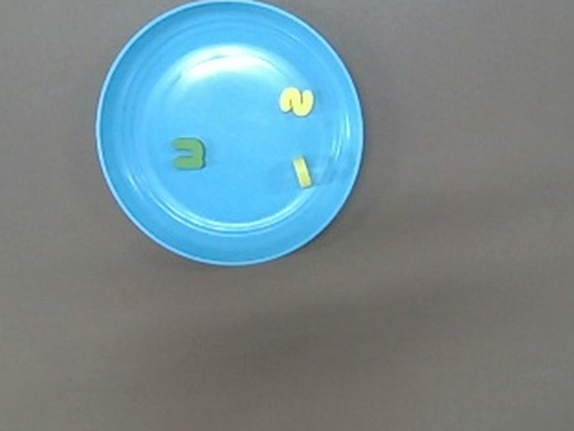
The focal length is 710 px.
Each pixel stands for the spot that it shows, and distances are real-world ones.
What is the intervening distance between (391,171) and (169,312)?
0.691ft

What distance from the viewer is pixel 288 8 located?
529mm

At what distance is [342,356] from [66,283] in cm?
23.1

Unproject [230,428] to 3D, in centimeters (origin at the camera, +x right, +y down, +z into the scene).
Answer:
(-4.8, 17.8, 59.5)

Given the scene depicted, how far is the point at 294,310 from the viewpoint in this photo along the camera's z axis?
22.60 inches

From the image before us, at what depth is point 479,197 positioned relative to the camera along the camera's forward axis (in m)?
0.553

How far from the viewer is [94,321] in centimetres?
58.0

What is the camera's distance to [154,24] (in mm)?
511

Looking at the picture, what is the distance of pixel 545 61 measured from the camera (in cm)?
53.1

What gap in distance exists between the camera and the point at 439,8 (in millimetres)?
526

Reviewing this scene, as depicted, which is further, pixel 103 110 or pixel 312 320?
pixel 312 320

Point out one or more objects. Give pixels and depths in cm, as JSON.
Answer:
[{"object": "blue plate", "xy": [222, 76], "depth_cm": 53.5}]

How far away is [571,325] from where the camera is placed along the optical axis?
571 mm

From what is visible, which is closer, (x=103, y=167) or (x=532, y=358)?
(x=103, y=167)

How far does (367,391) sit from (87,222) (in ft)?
0.870

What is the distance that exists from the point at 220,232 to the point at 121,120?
0.113 meters

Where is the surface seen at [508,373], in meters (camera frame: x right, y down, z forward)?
(0.182, 0.129, 0.580)
